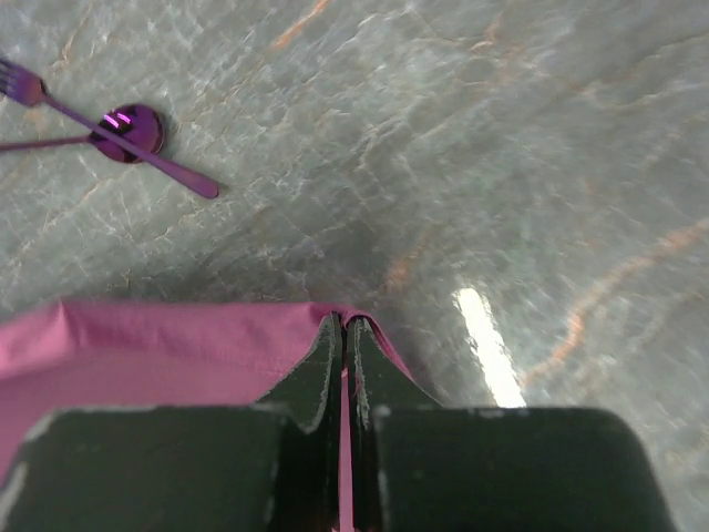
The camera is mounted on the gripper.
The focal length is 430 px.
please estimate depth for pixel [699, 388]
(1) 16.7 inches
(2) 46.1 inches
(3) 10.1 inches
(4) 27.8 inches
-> 3
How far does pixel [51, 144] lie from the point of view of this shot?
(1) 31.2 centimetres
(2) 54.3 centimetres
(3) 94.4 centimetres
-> 1
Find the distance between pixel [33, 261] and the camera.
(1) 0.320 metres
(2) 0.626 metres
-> 1
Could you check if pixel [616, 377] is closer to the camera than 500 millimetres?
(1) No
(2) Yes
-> 2
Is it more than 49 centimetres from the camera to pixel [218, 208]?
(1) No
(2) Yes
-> 1
